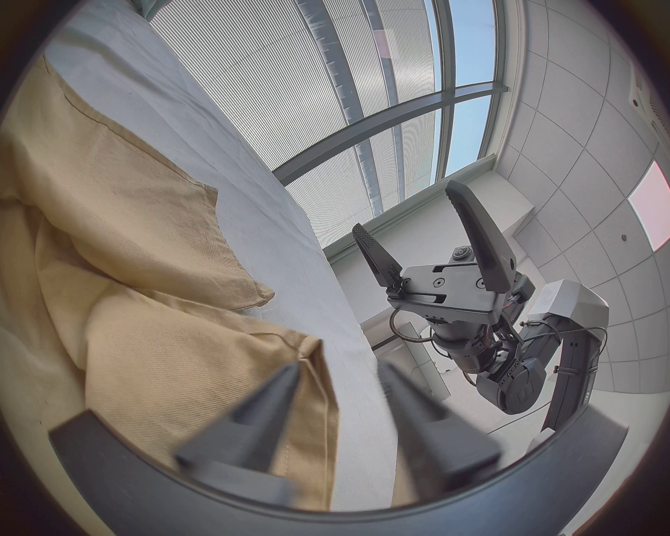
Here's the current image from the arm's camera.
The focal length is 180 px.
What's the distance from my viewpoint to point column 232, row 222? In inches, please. 11.6 in.
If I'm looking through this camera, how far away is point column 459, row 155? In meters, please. 1.664 m.
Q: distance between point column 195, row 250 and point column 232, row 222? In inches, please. 5.6 in.
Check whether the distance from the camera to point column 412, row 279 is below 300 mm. Yes.
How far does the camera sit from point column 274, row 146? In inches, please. 39.9 in.
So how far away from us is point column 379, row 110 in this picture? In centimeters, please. 106.9 cm.
